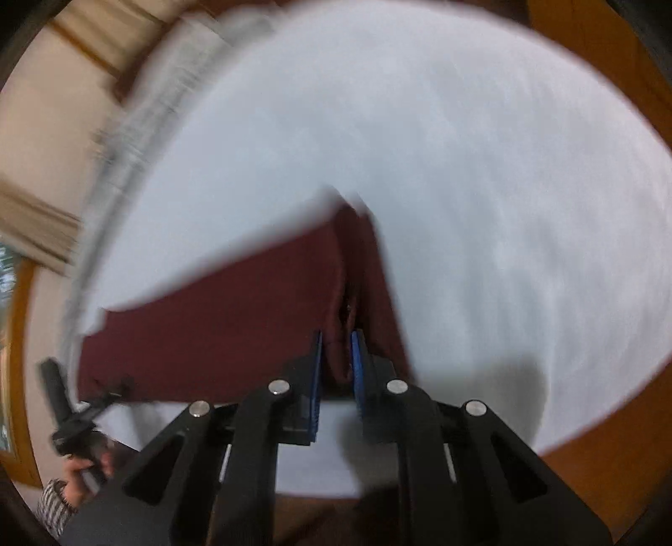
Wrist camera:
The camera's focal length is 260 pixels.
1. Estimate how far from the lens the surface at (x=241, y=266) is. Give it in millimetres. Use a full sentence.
Along the camera's viewing axis, the surface at (x=241, y=266) is 221 mm out.
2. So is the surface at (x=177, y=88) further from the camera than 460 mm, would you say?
yes
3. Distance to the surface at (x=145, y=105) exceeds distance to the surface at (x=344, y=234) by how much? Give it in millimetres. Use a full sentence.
Depth-wise, the surface at (x=145, y=105) exceeds the surface at (x=344, y=234) by 535 mm.
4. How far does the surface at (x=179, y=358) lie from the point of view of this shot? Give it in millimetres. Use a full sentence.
Relative to the camera, the surface at (x=179, y=358) sits at a depth of 209 mm.
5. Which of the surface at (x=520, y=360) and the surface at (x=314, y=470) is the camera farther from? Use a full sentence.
Of the surface at (x=520, y=360) and the surface at (x=314, y=470), the camera is farther from the surface at (x=314, y=470).
